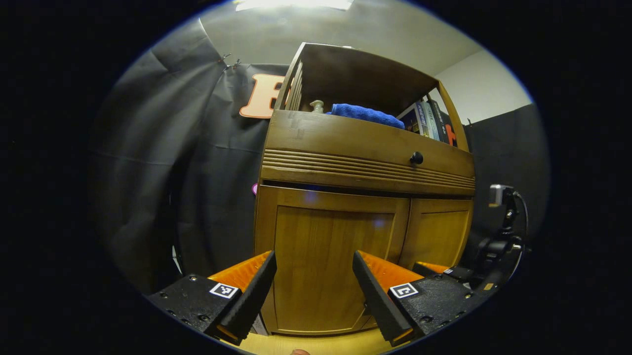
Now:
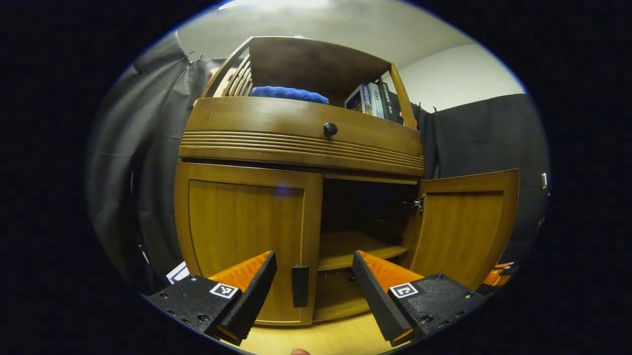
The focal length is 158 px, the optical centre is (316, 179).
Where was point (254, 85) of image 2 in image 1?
[306, 96]
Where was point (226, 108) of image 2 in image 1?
[312, 127]
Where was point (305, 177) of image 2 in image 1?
[396, 202]
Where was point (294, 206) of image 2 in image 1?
[384, 230]
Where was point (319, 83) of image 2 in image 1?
[370, 97]
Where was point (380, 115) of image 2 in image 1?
[436, 136]
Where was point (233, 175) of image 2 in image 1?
[332, 202]
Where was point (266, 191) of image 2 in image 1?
[362, 216]
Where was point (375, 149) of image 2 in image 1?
[445, 174]
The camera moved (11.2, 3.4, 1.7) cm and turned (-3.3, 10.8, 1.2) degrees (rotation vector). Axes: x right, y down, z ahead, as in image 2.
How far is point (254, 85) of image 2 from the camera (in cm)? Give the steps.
Same point in image 1: (306, 96)
Lens distortion: too large to triangulate
Estimated depth ≈ 60.3 cm
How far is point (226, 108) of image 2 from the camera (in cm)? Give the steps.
Same point in image 1: (312, 127)
Lens distortion: too large to triangulate
Estimated depth ≈ 22.6 cm
